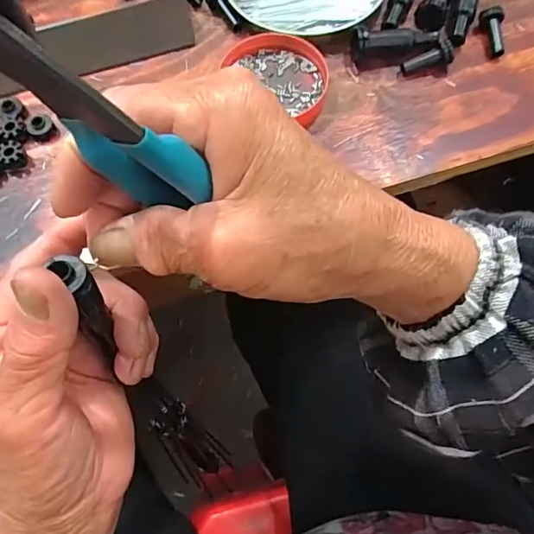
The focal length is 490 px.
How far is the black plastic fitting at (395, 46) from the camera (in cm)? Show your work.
Edges: (350, 49), (439, 48)
Actual span ~ 6.8 cm
Span in pixels = sqrt((439 - 350)**2 + (49 - 48)**2) = 89 px
Depth = focal length * actual span / span in pixels = 490 * 6.8 / 89 = 37.4 cm
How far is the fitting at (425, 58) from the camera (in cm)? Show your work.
Edges: (403, 75), (453, 47)
Actual span ~ 4.3 cm
Span in pixels = sqrt((453 - 403)**2 + (75 - 47)**2) = 57 px
Depth = focal length * actual span / span in pixels = 490 * 4.3 / 57 = 37.0 cm
